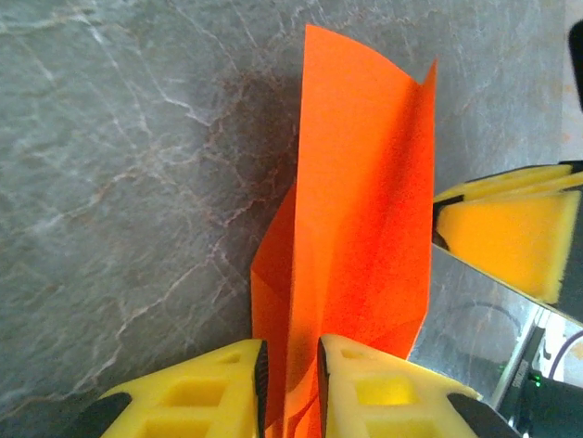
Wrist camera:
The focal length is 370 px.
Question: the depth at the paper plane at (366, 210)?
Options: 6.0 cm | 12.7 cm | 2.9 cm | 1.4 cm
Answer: 12.7 cm

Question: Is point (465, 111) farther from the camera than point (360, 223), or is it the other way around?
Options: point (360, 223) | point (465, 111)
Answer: point (465, 111)

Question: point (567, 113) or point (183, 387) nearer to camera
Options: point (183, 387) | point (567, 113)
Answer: point (183, 387)

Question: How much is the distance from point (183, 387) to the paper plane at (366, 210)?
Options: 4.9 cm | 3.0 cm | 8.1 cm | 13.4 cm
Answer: 8.1 cm

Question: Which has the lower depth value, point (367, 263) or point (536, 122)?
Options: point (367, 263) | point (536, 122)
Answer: point (367, 263)

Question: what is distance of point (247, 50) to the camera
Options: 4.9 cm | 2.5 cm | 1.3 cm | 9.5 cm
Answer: 9.5 cm

